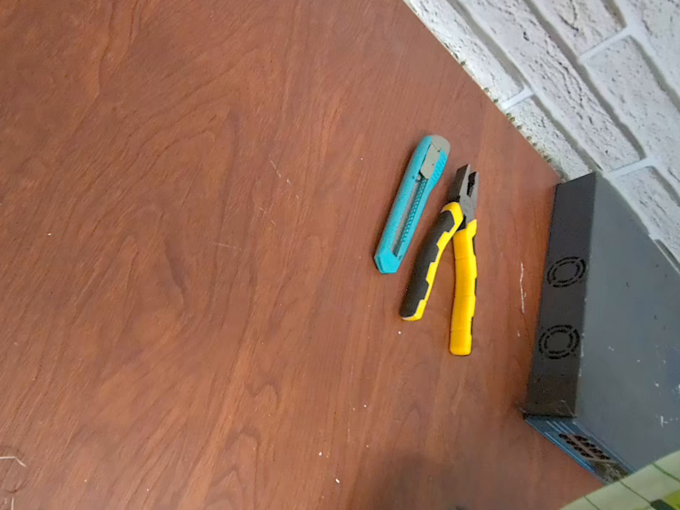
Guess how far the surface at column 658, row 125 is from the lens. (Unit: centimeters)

The surface at column 658, row 125 appears at a camera distance of 57.1 centimetres.

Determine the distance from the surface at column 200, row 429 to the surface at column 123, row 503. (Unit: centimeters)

The actual distance between the surface at column 200, row 429 and the surface at column 123, row 503 is close to 5.5 centimetres.

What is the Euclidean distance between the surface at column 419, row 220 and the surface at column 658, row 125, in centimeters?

The actual distance between the surface at column 419, row 220 and the surface at column 658, row 125 is close to 34.1 centimetres.

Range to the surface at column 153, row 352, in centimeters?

The surface at column 153, row 352 sits 21.9 centimetres from the camera.

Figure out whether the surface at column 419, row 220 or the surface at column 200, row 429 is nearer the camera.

Comparing the surface at column 200, row 429 with the surface at column 419, row 220, the nearer to the camera is the surface at column 200, row 429.

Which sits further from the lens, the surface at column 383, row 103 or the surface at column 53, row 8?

Looking at the surface at column 53, row 8 and the surface at column 383, row 103, the one further back is the surface at column 383, row 103.

